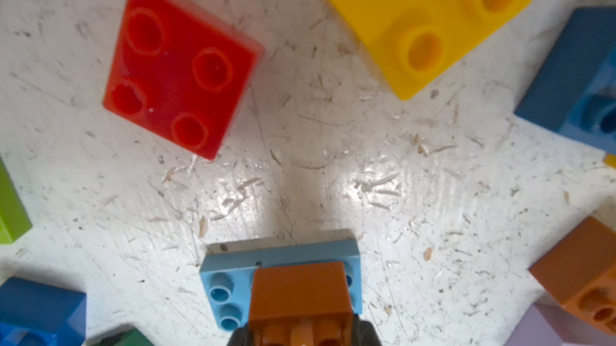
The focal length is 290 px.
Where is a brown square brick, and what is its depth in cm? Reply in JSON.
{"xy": [298, 291], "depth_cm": 9.4}
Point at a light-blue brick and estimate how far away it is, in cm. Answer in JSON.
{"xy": [223, 284], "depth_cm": 11.2}
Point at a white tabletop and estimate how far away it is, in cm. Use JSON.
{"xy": [326, 176], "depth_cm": 11.2}
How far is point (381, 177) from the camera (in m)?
0.113
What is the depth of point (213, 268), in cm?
11.5
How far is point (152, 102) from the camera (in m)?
0.078
